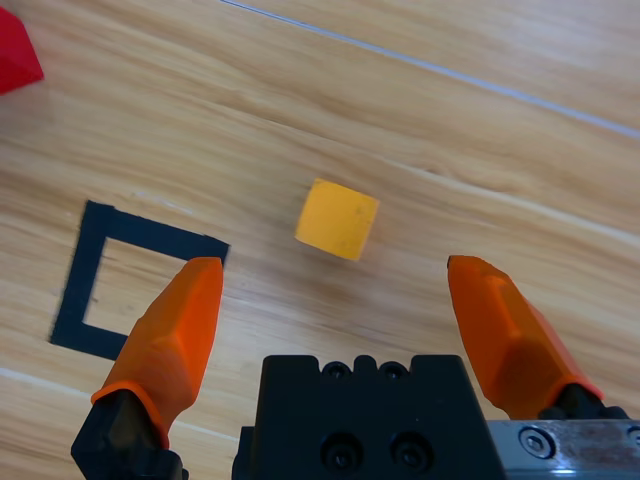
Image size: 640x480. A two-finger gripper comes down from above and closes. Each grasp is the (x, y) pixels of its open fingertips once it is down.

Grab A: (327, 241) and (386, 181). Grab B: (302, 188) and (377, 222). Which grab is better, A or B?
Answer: B

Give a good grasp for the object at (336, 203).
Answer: [[289, 202], [378, 237]]

